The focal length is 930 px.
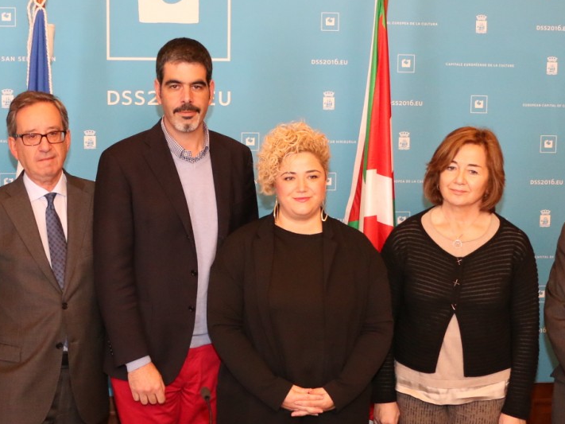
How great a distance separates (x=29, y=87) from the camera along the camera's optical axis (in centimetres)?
360

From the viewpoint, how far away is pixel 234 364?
266 centimetres

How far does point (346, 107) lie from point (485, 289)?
143cm

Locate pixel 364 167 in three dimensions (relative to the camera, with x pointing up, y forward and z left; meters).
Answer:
(0.18, 3.91, -0.34)

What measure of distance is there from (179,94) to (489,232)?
107 centimetres

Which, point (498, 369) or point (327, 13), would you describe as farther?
point (327, 13)

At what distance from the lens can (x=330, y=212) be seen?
13.8ft

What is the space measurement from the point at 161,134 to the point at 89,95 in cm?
100

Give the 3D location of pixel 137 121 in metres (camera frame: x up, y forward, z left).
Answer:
(0.39, 3.94, 0.62)

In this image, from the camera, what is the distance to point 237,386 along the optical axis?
2.72 m

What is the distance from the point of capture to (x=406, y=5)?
416 centimetres

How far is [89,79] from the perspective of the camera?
12.7 ft

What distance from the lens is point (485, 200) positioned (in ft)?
9.97

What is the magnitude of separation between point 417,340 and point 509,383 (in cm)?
33

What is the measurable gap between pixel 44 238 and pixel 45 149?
0.92 feet

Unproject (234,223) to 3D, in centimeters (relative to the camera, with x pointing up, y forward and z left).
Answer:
(-4, 307, 16)

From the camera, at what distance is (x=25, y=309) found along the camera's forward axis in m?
2.85

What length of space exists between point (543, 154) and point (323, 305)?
1978 mm

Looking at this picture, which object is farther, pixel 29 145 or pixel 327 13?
pixel 327 13

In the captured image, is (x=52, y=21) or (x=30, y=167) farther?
(x=52, y=21)

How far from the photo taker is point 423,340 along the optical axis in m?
2.93
